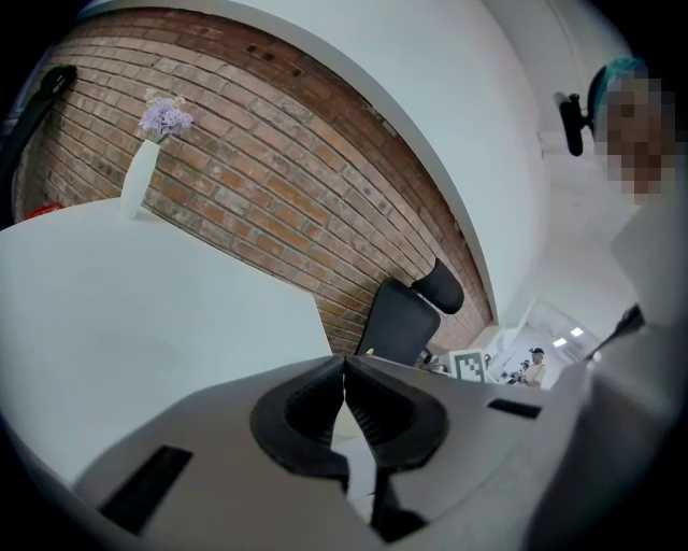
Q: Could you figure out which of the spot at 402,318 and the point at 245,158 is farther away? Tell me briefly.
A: Farther: the spot at 402,318
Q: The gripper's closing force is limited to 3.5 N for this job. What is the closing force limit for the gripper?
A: The closing force limit is 3.5 N.
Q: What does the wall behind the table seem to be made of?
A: Reddish-brown bricks.
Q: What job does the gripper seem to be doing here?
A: The exact task isn't clear, but the gripper is at a white table and doesn't seem to be holding anything.
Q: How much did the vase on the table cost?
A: The photo can't show what the vase cost.
